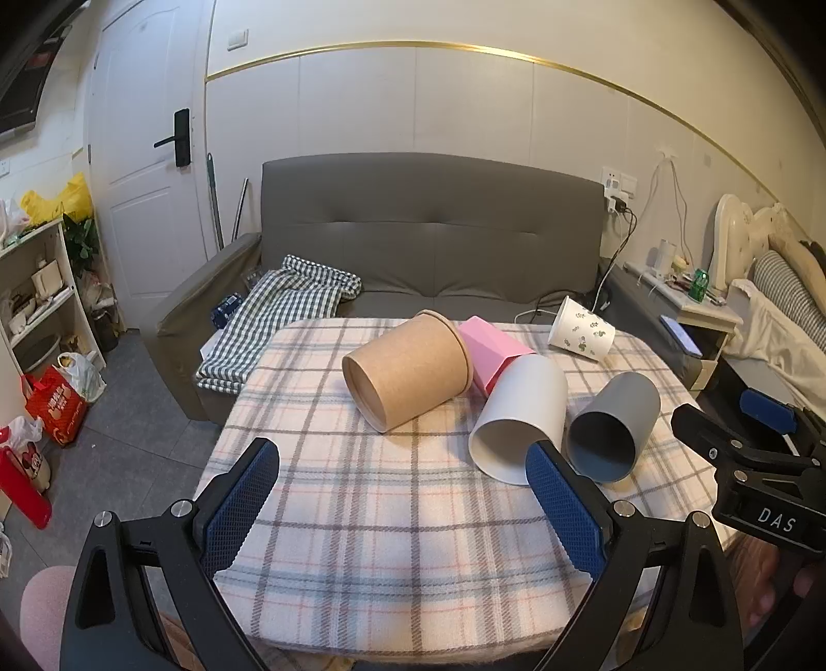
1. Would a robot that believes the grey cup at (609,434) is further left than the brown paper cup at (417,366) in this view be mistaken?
yes
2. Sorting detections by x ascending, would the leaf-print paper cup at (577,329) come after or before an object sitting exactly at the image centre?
after
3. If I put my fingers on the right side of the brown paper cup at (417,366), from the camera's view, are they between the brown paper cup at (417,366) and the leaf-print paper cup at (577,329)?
yes
